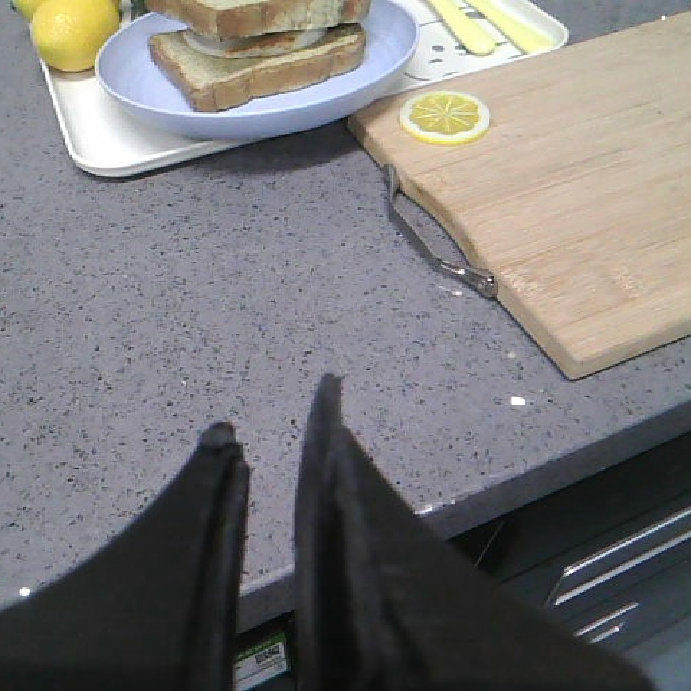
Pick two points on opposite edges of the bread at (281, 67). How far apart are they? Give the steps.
True span ≈ 13.7 cm
Opposite edges: (164, 73), (358, 64)
Span in the image = √((358 − 164)² + (73 − 64)²) = 194 px
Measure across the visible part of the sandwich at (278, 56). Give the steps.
True span ≈ 15.4 cm
Opposite edges: (151, 56), (363, 56)
Span in the image = 363 − 151 = 212 px
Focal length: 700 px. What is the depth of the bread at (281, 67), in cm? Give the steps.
Depth = focal length × true span ÷ span in the image = 700 × 13.7 ÷ 194 = 49.4 cm
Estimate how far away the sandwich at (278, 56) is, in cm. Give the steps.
Depth = focal length × true span ÷ span in the image = 700 × 15.4 ÷ 212 = 50.8 cm
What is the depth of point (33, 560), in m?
0.29
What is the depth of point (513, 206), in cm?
39.9
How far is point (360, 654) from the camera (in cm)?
7.5
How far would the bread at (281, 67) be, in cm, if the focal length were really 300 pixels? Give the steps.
Depth = focal length × true span ÷ span in the image = 300 × 13.7 ÷ 194 = 21.2 cm
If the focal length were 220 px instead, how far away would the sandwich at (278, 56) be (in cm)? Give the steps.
Depth = focal length × true span ÷ span in the image = 220 × 15.4 ÷ 212 = 16.0 cm
